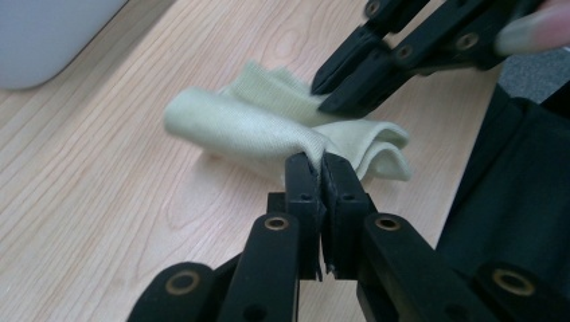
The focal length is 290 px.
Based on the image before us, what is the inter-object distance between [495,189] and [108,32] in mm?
286

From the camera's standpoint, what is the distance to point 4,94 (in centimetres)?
16.5

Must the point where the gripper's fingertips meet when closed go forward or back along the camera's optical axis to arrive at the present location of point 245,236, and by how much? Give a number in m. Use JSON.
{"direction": "forward", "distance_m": 0.038}

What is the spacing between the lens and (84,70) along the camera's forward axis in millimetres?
172

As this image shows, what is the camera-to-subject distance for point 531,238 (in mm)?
197

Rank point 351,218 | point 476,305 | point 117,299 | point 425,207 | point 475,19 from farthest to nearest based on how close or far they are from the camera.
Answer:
point 425,207
point 117,299
point 475,19
point 351,218
point 476,305

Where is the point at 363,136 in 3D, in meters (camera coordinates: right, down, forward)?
(0.029, -0.009, 0.108)

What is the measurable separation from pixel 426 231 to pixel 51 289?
0.627ft

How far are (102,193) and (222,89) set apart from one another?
0.086 meters

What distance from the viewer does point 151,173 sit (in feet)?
0.517

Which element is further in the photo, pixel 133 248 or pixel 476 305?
pixel 133 248

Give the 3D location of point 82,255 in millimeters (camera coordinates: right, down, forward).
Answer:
(-101, 47, 144)

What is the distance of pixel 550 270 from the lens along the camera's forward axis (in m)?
0.188

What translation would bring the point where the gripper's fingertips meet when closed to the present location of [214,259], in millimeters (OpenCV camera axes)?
(-45, 42, 34)

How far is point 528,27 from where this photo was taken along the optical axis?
0.086 meters

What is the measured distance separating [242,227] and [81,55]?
0.468 feet

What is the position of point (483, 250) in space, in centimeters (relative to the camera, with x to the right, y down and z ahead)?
(13.5, 6.1, 19.8)

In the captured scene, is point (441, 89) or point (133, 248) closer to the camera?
point (133, 248)

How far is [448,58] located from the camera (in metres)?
0.109

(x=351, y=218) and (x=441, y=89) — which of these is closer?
(x=351, y=218)

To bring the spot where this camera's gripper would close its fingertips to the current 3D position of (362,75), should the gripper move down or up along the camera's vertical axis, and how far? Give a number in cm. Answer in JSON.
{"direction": "up", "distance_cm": 4.8}

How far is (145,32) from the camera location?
0.182 m

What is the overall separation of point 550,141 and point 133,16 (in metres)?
0.320

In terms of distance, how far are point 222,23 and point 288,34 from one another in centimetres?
4.3

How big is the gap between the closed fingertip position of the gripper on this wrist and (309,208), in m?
0.044

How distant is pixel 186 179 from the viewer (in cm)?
15.8

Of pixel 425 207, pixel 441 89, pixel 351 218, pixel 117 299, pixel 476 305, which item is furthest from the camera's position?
pixel 441 89
